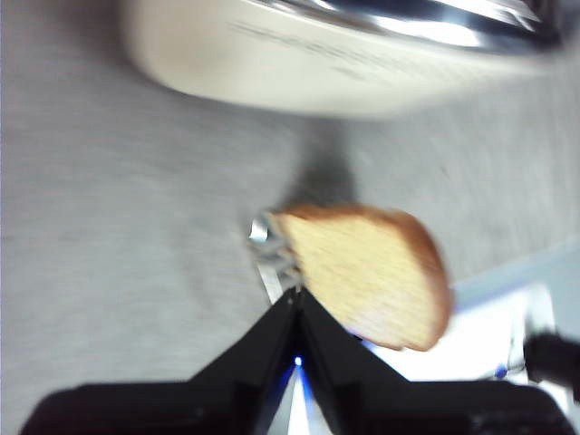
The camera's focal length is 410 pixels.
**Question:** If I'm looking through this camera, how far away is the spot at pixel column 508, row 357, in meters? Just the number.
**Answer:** 0.482

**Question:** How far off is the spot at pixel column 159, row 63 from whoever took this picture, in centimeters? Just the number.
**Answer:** 25.5

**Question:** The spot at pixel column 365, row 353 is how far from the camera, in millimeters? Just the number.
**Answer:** 89

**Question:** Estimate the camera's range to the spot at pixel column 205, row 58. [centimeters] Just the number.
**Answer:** 22.8

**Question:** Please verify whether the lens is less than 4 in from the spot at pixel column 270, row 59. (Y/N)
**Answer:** N.

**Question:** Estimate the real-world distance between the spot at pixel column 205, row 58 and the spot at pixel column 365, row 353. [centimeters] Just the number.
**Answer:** 19.3

